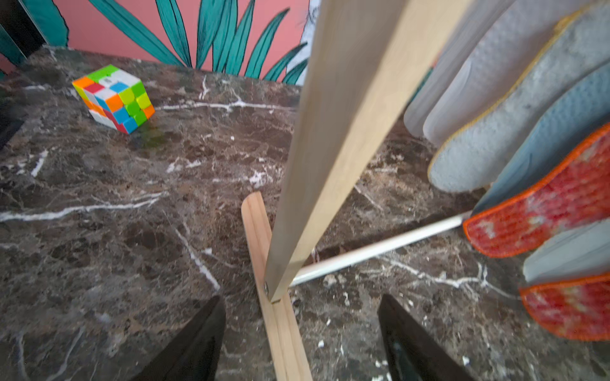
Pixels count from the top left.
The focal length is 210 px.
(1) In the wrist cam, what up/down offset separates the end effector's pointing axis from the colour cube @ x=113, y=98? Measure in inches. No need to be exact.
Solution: up: 2
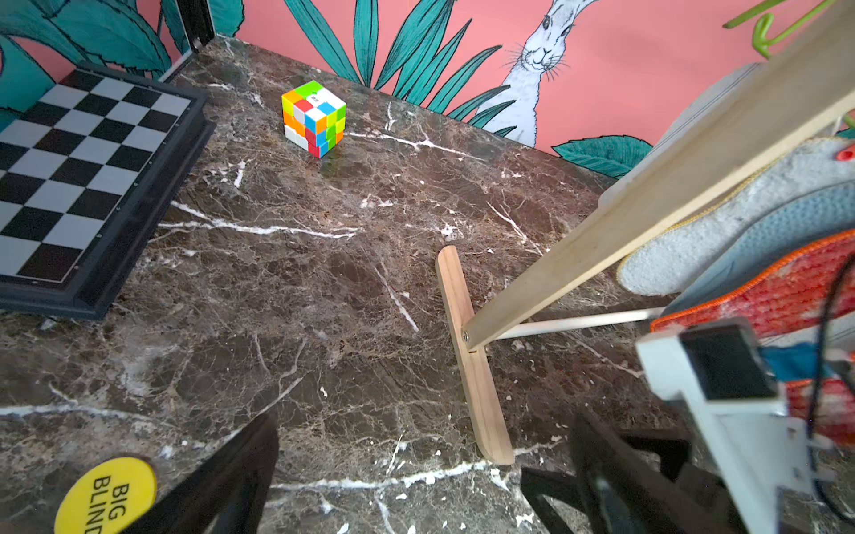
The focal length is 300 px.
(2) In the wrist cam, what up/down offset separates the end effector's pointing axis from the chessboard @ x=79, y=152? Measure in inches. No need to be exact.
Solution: up: 2
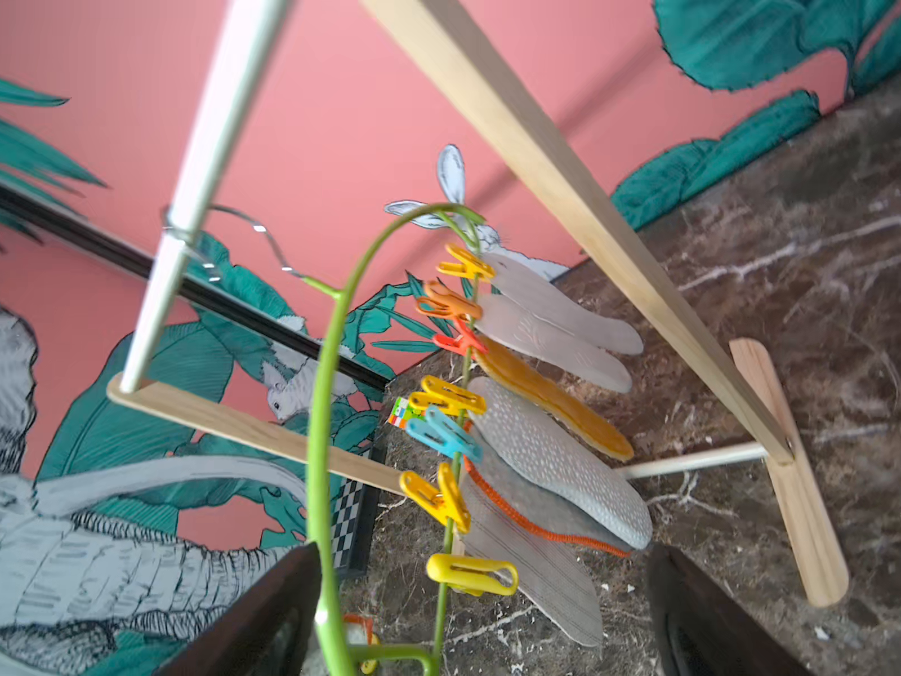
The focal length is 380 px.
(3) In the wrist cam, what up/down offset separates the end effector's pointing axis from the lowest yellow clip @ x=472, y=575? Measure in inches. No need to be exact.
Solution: down: 4
